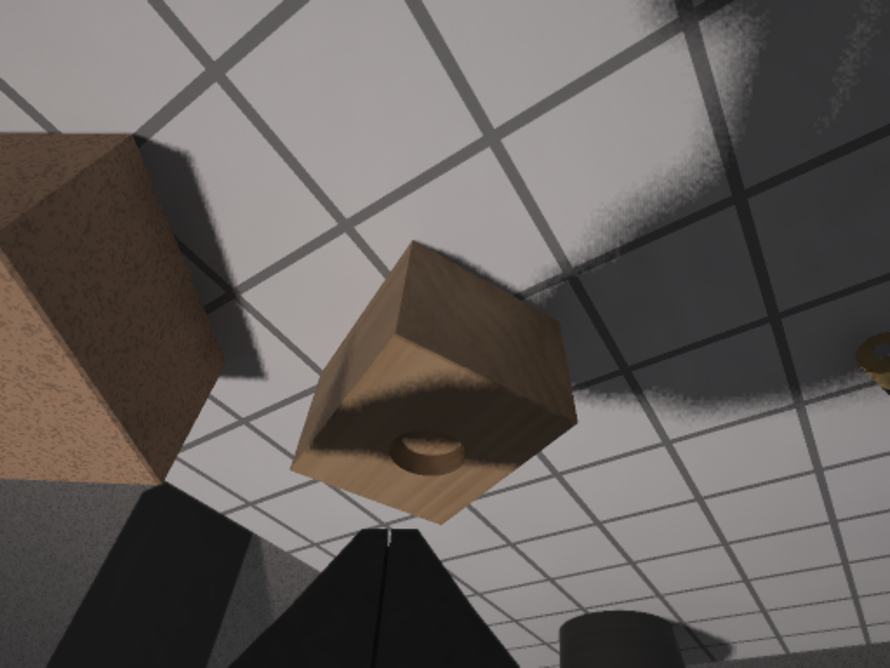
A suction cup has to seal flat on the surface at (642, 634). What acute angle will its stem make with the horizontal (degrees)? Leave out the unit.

5

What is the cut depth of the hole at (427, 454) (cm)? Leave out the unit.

0.7

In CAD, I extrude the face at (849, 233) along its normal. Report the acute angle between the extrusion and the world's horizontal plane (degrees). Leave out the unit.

90

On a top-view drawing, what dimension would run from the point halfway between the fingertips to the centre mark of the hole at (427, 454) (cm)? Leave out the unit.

0.9

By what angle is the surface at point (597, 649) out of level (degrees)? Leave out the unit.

85

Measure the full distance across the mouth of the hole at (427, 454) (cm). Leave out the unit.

2.2

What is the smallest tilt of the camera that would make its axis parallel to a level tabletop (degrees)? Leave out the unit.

48

